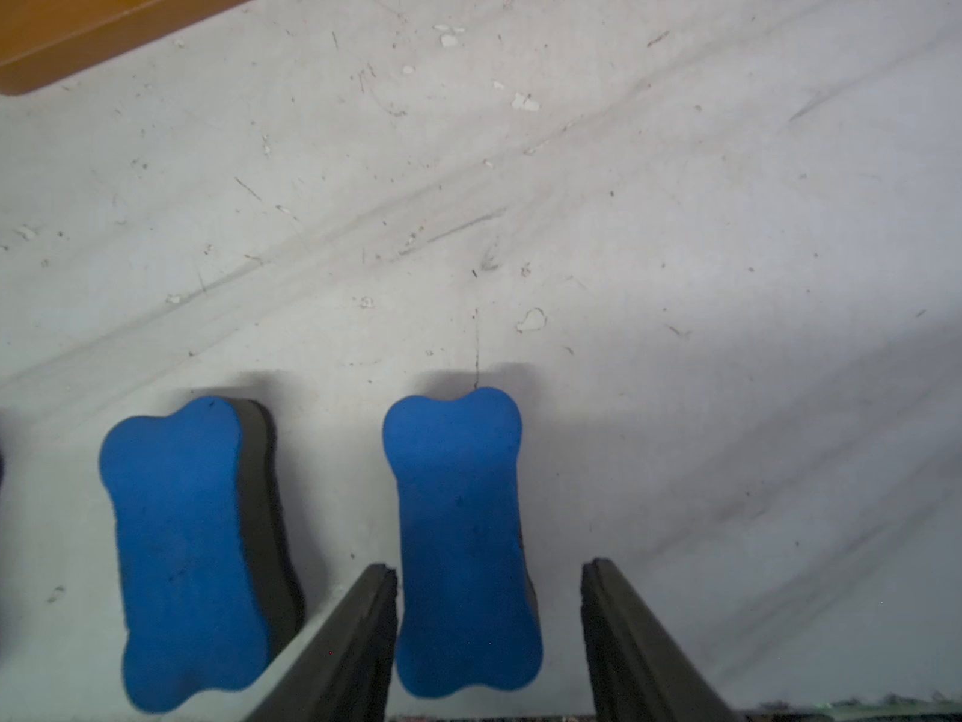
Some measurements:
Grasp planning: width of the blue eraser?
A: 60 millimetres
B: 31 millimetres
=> B: 31 millimetres
